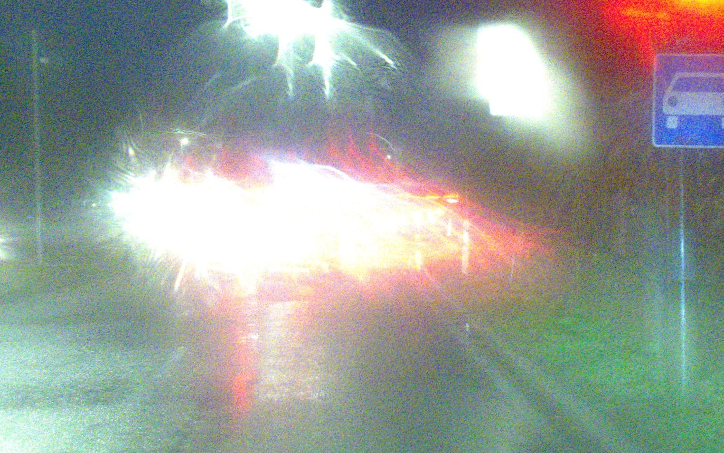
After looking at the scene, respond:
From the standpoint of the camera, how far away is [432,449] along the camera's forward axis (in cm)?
1040

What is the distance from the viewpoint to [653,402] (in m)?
10.7

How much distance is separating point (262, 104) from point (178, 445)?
61.4 m

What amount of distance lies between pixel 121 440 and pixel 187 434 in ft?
1.80

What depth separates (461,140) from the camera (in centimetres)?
2528

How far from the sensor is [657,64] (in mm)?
10432

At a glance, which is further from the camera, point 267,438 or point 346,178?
point 346,178

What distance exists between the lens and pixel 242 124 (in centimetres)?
7115

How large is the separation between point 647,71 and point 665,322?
1.61m

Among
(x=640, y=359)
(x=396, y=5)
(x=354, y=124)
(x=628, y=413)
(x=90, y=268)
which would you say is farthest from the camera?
(x=354, y=124)

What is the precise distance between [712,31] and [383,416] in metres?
3.60

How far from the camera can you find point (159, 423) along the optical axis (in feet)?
37.2

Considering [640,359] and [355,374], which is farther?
[355,374]

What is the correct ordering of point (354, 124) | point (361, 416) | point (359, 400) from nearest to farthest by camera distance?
point (361, 416) < point (359, 400) < point (354, 124)

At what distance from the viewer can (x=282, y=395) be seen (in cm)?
1295

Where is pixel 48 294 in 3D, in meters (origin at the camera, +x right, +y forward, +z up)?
(-4.92, 25.47, -1.06)

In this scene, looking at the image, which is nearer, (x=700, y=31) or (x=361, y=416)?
(x=700, y=31)

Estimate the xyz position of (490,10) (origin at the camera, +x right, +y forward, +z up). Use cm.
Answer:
(198, 2507, 330)

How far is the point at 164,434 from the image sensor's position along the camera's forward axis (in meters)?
10.6

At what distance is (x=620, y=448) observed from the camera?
1037cm

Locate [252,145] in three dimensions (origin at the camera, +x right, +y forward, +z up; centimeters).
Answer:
(-478, 7119, 354)

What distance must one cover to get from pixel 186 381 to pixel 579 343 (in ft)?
12.5

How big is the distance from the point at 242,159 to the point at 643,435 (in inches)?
2419
